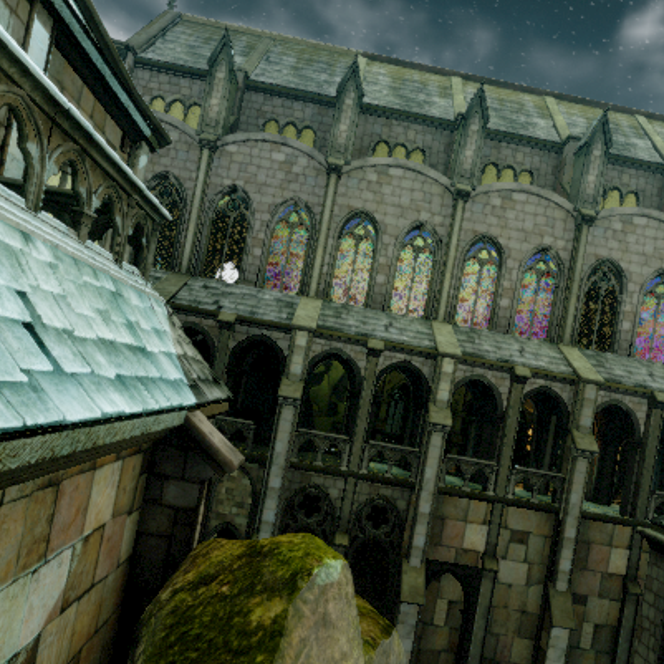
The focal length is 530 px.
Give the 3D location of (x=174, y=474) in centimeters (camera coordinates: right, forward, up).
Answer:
(-187, 626, -171)

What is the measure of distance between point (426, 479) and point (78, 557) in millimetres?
17374

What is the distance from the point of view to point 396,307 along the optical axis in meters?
41.1

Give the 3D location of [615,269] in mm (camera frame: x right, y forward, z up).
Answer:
(13696, 25434, 2981)

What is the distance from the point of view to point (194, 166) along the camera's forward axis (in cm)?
2542

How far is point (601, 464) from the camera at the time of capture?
24.0m

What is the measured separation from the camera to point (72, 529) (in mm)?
4423

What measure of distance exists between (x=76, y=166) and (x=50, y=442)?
3443mm

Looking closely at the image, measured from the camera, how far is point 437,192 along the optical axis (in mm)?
25491

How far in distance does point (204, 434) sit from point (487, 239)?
21.9m

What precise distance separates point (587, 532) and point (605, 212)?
14865mm

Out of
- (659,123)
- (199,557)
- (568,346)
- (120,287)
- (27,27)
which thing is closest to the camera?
(199,557)

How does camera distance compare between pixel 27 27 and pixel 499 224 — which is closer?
pixel 27 27

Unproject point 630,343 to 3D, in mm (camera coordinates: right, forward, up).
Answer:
(14294, 24902, -597)

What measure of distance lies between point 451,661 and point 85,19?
2367 centimetres

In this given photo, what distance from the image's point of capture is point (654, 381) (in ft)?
73.9

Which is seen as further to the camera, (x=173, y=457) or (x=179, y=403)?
(x=173, y=457)

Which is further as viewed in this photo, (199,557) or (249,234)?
(249,234)

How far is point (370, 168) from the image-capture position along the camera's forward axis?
25.6 m

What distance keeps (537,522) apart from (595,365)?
745 cm

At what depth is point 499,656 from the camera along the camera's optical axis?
20.3 metres

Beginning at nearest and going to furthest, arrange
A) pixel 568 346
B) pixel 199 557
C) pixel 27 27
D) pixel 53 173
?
pixel 53 173 → pixel 199 557 → pixel 27 27 → pixel 568 346

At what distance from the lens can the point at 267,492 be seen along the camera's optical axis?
66.8 feet
